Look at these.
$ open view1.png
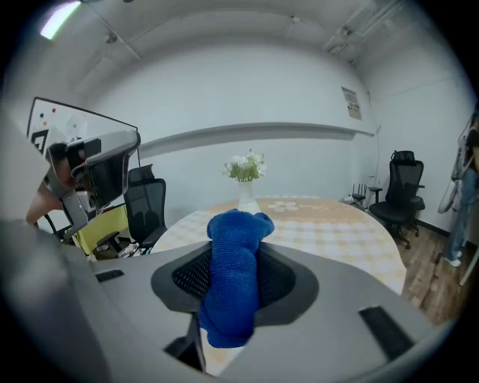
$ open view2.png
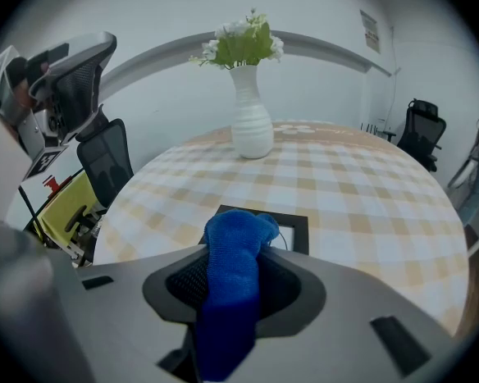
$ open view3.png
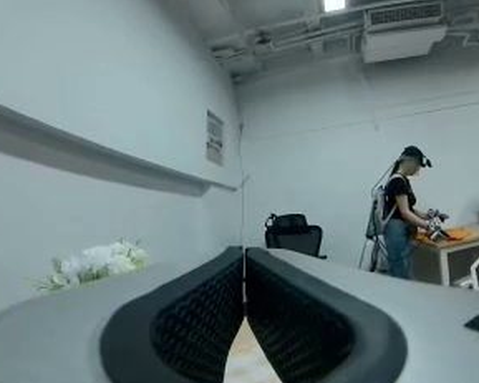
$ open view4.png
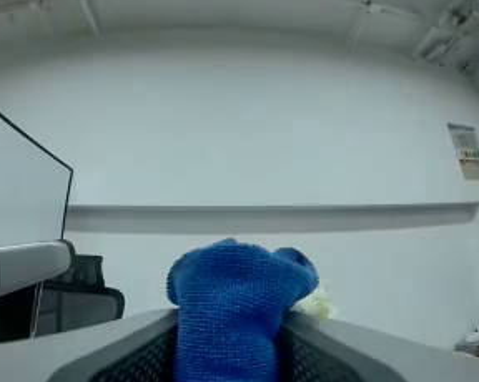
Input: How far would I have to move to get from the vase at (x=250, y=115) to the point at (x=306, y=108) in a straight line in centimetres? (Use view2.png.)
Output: Around 133.0 centimetres, point to point.
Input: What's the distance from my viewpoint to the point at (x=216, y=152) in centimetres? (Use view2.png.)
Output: It's roughly 37.3 centimetres from the lens.
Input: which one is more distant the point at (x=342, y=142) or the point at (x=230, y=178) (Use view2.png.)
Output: It would be the point at (x=342, y=142).
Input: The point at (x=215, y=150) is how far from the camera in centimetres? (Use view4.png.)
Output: Roughly 162.9 centimetres.
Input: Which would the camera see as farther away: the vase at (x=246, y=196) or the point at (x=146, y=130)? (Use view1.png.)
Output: The point at (x=146, y=130) is the farther one.
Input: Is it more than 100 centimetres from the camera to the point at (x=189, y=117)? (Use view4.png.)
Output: yes
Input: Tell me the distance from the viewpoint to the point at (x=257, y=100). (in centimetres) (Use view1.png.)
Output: Looks like 109.4 centimetres.
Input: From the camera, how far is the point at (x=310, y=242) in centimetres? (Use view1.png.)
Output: It's 30.9 centimetres away.
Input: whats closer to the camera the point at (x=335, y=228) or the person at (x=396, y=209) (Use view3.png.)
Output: The person at (x=396, y=209) is the nearer one.
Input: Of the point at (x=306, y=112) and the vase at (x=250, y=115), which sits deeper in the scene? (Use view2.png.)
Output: Farther: the point at (x=306, y=112)
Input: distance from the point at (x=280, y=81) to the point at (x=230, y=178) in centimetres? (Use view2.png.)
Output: The distance is about 128.1 centimetres.
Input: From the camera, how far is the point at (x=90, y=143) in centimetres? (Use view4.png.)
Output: Maybe 158.7 centimetres.
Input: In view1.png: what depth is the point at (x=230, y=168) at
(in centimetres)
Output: Approximately 41.7 centimetres.
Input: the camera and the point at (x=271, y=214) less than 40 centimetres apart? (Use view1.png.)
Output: no
